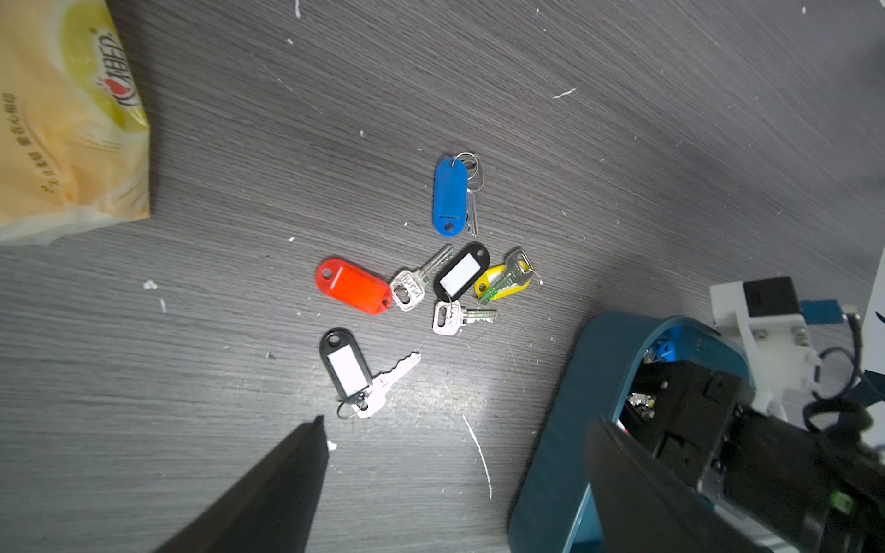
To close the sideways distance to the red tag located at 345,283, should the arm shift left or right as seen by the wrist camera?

left

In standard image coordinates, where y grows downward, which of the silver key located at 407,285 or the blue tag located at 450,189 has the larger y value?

the silver key

